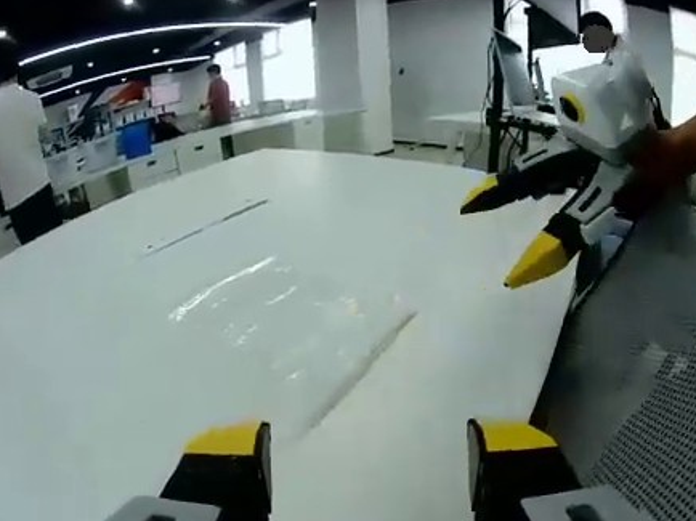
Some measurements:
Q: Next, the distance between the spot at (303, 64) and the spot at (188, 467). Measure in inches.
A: 243.8
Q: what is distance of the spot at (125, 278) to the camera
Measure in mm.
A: 456
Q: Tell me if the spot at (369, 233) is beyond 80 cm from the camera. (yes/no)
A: No.
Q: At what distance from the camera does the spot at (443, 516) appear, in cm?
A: 15.5
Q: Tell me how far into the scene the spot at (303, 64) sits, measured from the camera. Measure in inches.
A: 203.7
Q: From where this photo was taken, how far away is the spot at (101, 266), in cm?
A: 50.1
